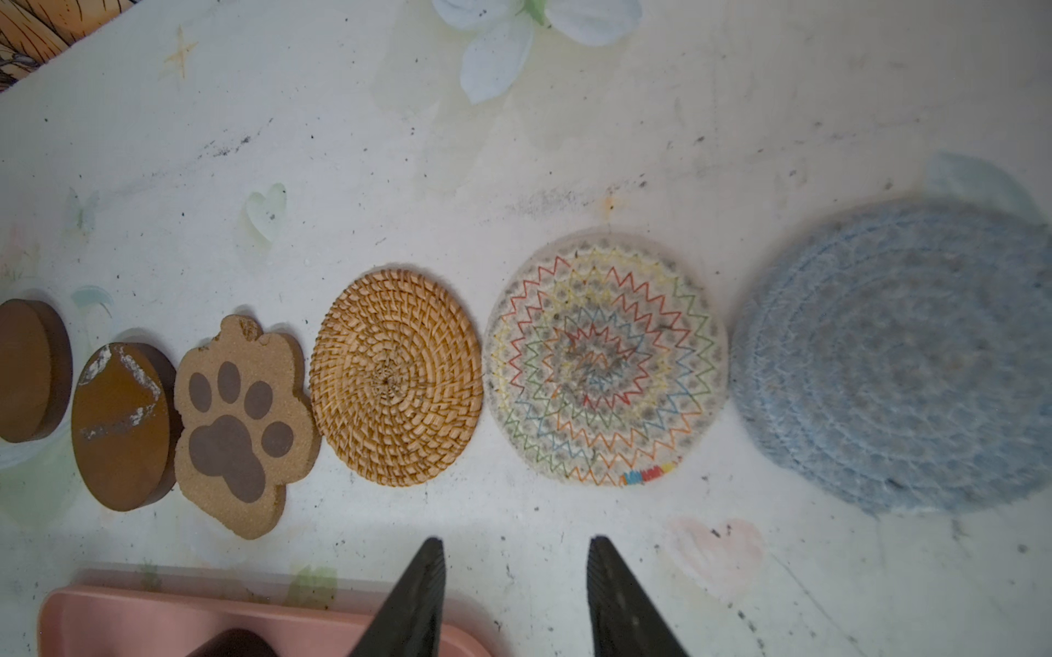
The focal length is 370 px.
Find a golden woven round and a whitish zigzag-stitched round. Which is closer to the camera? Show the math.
Golden woven round: at (396, 378), depth: about 19.3 cm
Whitish zigzag-stitched round: at (606, 364), depth: about 15.9 cm
Compare the depths: 15.9 < 19.3
Closer to the camera: whitish zigzag-stitched round
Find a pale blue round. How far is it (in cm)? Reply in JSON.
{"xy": [895, 364], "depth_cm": 13.1}
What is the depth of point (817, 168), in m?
0.142
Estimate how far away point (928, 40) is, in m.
0.132
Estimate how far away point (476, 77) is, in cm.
18.6
